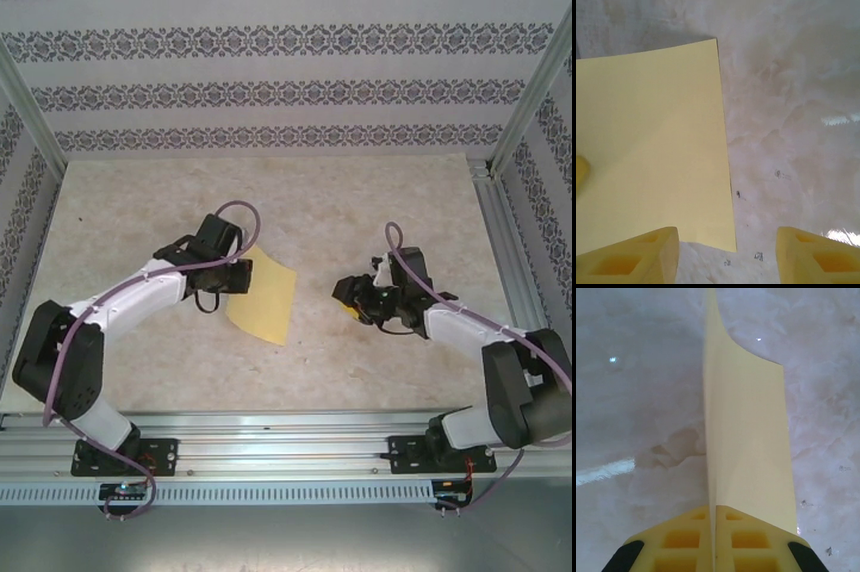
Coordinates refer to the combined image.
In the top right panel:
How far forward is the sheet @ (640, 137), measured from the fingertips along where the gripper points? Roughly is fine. About 0.14 m along the axis.
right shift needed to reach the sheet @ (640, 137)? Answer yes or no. No.
